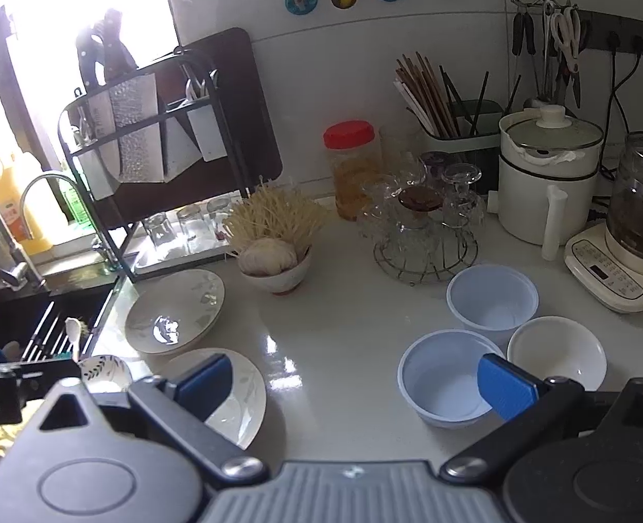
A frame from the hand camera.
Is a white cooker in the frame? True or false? True.
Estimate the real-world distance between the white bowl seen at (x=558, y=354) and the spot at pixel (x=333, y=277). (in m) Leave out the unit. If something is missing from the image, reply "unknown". 0.357
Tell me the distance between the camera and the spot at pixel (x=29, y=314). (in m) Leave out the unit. 0.828
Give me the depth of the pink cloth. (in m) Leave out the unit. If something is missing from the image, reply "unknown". unknown
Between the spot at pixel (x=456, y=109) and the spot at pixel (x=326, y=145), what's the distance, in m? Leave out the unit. 0.253
